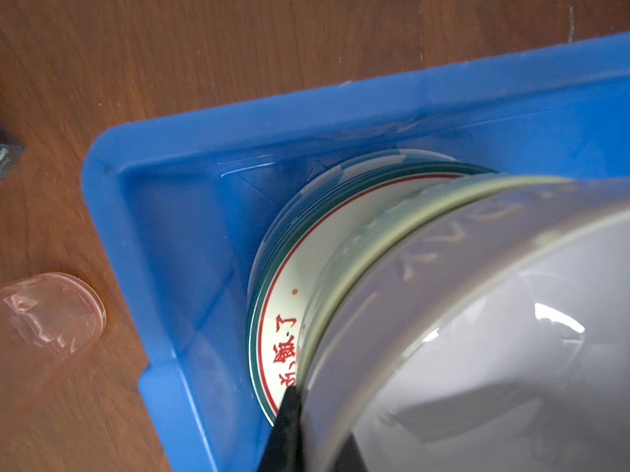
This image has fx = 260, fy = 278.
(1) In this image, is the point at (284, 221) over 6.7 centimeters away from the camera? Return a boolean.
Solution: true
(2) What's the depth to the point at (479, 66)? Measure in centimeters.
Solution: The z-distance from the camera to the point at (479, 66) is 8.1 centimeters.
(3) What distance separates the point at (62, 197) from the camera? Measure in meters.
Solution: In camera coordinates, the point at (62, 197) has a depth of 0.174 meters.
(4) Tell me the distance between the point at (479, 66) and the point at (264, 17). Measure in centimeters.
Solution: The actual distance between the point at (479, 66) and the point at (264, 17) is close to 13.5 centimeters.
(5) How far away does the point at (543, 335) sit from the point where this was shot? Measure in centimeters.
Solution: In this image, the depth of the point at (543, 335) is roughly 10.4 centimeters.
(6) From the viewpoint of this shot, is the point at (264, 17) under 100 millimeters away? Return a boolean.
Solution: false
